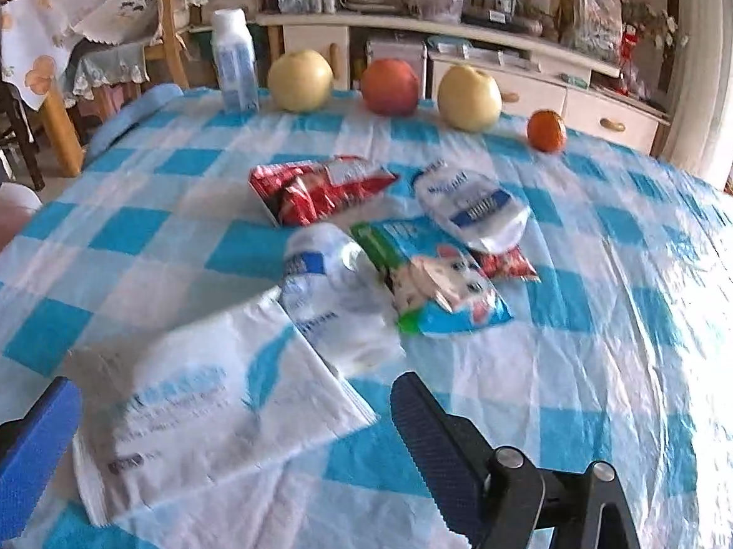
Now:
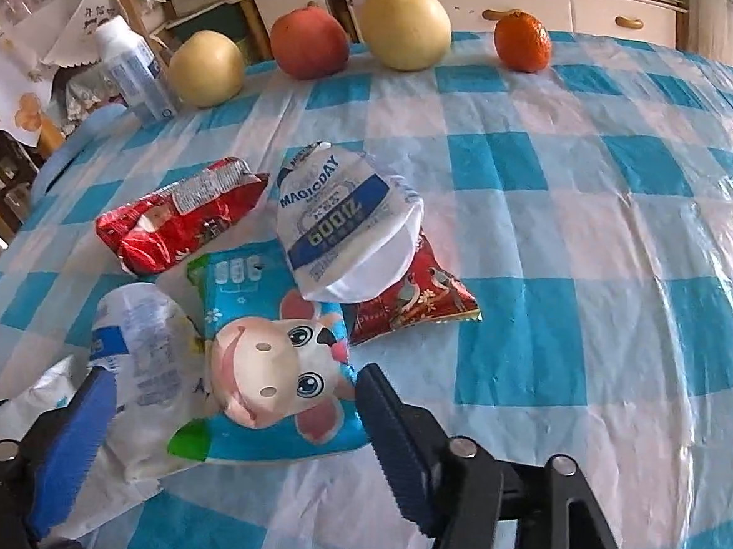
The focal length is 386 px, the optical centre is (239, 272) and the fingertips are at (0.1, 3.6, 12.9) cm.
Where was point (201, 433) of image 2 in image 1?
[414, 319]
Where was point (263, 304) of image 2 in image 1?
[427, 249]
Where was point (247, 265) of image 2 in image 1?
[406, 228]
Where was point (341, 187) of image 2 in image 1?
[480, 190]
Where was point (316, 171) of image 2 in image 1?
[448, 178]
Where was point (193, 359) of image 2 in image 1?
[383, 281]
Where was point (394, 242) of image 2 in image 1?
[517, 225]
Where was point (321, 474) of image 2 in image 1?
[473, 356]
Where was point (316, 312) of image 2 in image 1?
[461, 255]
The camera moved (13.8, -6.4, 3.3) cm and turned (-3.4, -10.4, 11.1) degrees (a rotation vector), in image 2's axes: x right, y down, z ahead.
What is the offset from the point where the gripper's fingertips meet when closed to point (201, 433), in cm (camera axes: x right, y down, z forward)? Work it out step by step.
Same point in image 1: (414, 319)
Lens distortion: too large to triangulate
Depth by eye ≈ 12.5 cm
Right of the camera ≈ -1.3 cm
Down from the camera ≈ 5.6 cm
From the fingertips = (right, down, depth) − fingertips = (-1.3, 5.6, 12.5) − (0.1, 3.6, 12.9) = (-1.4, 2.0, -0.4) cm
Between the fingers? maybe
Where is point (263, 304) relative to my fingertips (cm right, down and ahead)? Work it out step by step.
Same point in image 1: (427, 249)
Lens distortion: too large to triangulate
Depth by eye ≈ 15.3 cm
Right of the camera = (x − centre x) × depth ÷ focal length = (263 − 239) × 15.3 ÷ 386 = 1.0 cm
Down from the camera = (y − centre y) × depth ÷ focal length = (304 − 272) × 15.3 ÷ 386 = 1.3 cm
From the fingertips = (right, down, depth) − fingertips = (1.0, 1.3, 15.3) − (0.1, 3.6, 12.9) = (0.9, -2.3, 2.4) cm
Between the fingers? no
